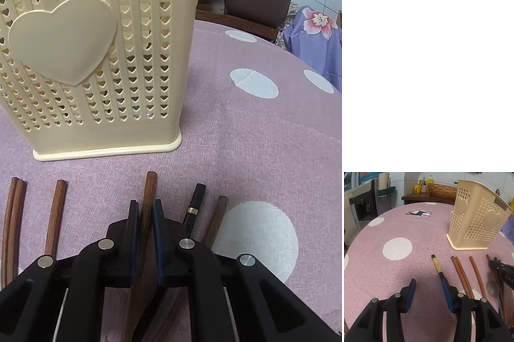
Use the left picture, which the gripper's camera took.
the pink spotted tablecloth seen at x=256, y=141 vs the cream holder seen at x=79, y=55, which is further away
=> the pink spotted tablecloth
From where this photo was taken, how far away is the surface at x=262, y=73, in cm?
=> approx. 24.3 cm
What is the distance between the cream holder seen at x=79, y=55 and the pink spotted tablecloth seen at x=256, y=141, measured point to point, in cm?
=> approx. 15.8 cm
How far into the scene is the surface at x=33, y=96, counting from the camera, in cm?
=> approx. 9.4 cm
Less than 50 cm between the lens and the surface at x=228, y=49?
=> yes
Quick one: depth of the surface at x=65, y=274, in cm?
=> approx. 6.1 cm
